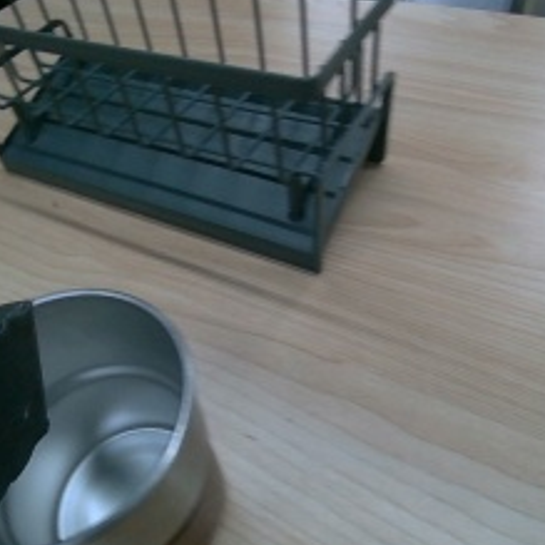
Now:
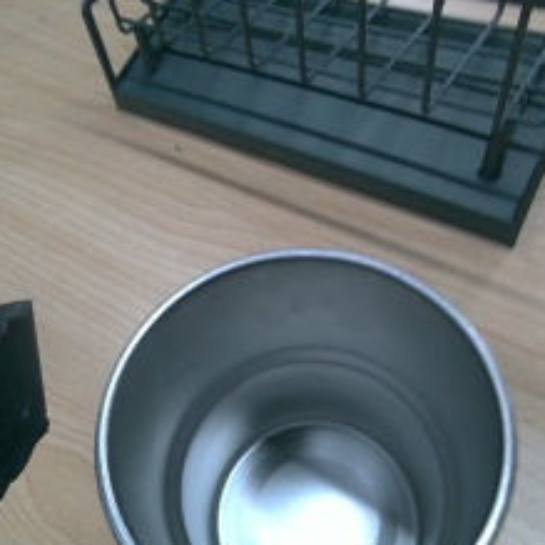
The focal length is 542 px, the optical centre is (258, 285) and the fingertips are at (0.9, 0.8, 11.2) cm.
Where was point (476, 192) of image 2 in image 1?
[286, 230]
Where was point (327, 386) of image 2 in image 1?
[144, 398]
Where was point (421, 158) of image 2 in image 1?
[246, 204]
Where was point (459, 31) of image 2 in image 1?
[275, 98]
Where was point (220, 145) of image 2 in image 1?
[91, 200]
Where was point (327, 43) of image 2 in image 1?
[166, 113]
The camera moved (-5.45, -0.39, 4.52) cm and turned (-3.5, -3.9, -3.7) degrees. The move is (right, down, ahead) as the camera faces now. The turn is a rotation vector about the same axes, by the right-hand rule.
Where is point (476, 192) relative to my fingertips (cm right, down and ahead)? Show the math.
In image 1: (286, 230)
Lens distortion: small
Without the rotation = (286, 230) rotated by (3.5, 3.9, 3.7) degrees = (328, 199)
Disparity in x = 328 − 476 = -148 px
Pixels from centre = 328 − 258 = 70 px
Depth = (focal length × move right − pixels from centre × move ahead) ÷ disparity = (542 × (-5.45) − 70 × 4.52) ÷ (-148) = (-2953.9 − 316.4) ÷ (-148) = -3270.3 ÷ (-148) = 22.1 cm
Right of the camera = (x − centre x) × depth ÷ focal length = (476 − 258) × 22.1 ÷ 542 = 8.9 cm
Down from the camera = (y − centre y) × depth ÷ focal length = (192 − 285) × 22.1 ÷ 542 = -3.8 cm
From the fingertips = (right, down, depth) − fingertips = (8.9, -3.8, 22.1) − (0.9, 0.8, 11.2) = (8.0, -4.6, 10.9) cm
Is that point where the fingertips would close? no
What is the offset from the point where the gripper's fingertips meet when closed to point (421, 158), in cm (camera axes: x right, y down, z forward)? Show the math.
In image 1: (246, 204)
Lens distortion: small
Without the rotation = (246, 204) rotated by (3.5, 3.9, 3.7) degrees = (289, 170)
Disparity in x = 289 − 421 = -132 px
Pixels from centre = 289 − 258 = 31 px
Depth = (focal length × move right − pixels from centre × move ahead) ÷ disparity = (542 × (-5.45) − 31 × 4.52) ÷ (-132) = (-2953.9 − 140.12) ÷ (-132) = -3094.02 ÷ (-132) = 23.4 cm
Right of the camera = (x − centre x) × depth ÷ focal length = (421 − 258) × 23.4 ÷ 542 = 7.0 cm
Down from the camera = (y − centre y) × depth ÷ focal length = (158 − 285) × 23.4 ÷ 542 = -5.5 cm
From the fingertips = (right, down, depth) − fingertips = (7.0, -5.5, 23.4) − (0.9, 0.8, 11.2) = (6.1, -6.3, 12.2) cm
Is that point where the fingertips would close? no
